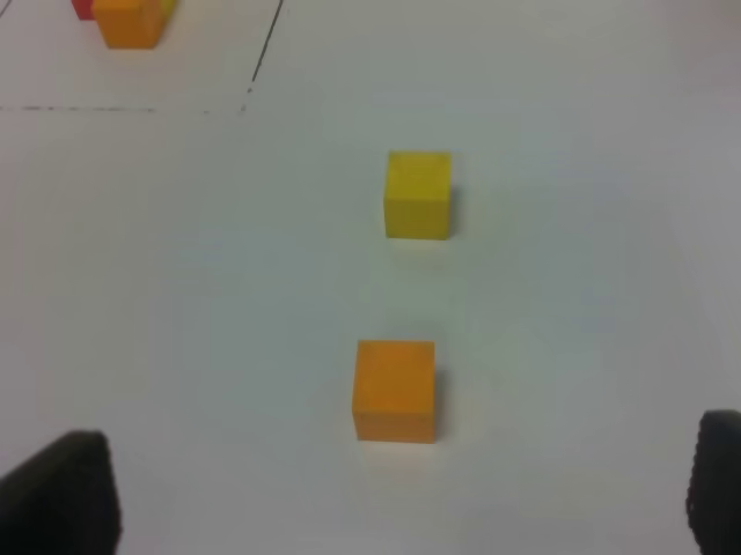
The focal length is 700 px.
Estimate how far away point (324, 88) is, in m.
0.55
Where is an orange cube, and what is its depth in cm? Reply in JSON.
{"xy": [395, 390], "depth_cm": 35.0}
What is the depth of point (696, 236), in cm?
43.6
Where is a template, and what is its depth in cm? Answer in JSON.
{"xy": [127, 22], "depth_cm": 56.8}
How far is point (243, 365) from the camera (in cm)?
40.4
